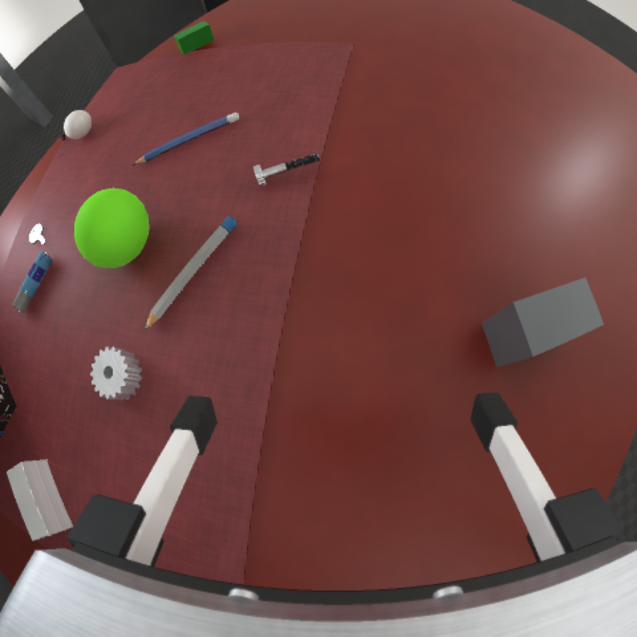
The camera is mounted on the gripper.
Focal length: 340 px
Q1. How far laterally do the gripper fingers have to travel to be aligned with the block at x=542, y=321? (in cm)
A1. Looks like 12.3 centimetres right.

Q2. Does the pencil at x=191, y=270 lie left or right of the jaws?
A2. It's left for the pencil at x=191, y=270.

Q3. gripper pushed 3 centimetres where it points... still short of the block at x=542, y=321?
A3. yes

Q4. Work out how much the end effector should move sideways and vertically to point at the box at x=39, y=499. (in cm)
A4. Correction is 25.9 centimetres left and 13.3 centimetres down.

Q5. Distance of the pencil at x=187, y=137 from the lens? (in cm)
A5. Its depth is about 28.3 centimetres.

